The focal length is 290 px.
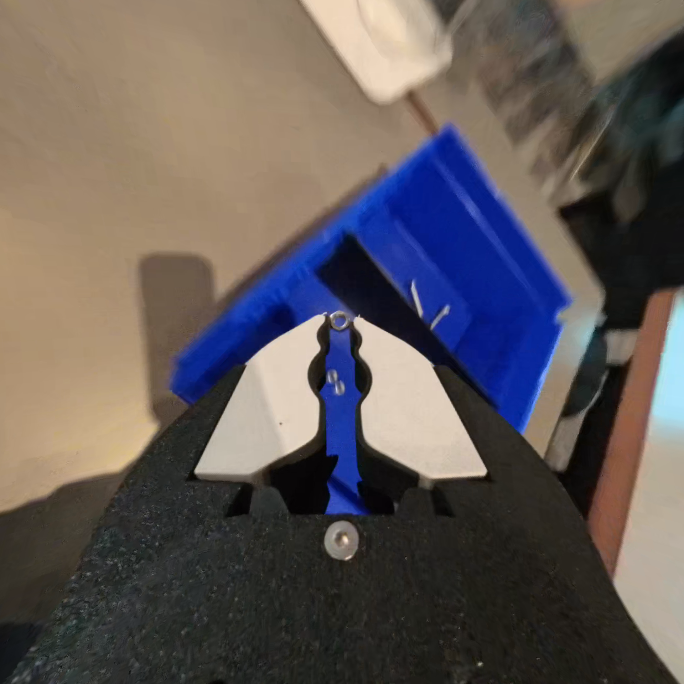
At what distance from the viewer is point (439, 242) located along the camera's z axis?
0.322 meters

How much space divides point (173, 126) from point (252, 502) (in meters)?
0.306

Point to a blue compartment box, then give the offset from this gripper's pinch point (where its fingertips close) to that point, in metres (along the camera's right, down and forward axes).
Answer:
[462, 296], offset (0.150, -0.047, 0.213)

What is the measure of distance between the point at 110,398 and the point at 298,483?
193 mm

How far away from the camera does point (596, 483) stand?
0.347 metres

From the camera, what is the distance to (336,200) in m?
0.304

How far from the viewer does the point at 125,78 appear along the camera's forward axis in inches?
9.00

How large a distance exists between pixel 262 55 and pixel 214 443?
0.385 meters

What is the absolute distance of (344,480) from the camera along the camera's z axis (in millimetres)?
261

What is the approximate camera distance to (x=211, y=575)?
1.74 inches

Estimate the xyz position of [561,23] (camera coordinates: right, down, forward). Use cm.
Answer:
(183.4, -266.1, 239.6)

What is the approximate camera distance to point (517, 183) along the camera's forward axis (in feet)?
1.546

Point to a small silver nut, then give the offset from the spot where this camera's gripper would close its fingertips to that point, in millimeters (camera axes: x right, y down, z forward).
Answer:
(337, 320), offset (-2, -1, 0)

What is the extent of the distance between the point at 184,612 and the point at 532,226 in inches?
23.43

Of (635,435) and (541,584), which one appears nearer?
(541,584)

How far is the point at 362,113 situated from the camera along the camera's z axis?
1.115 ft

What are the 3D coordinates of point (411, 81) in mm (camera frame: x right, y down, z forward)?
(93, -347, 382)

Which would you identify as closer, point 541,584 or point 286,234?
point 541,584

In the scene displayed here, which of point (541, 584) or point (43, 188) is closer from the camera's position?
point (541, 584)
